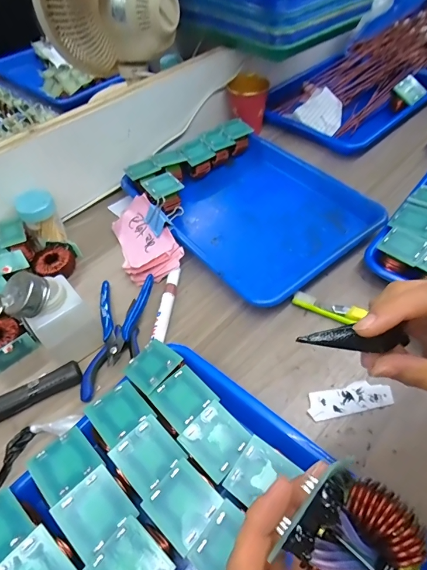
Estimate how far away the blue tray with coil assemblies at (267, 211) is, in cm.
51.9
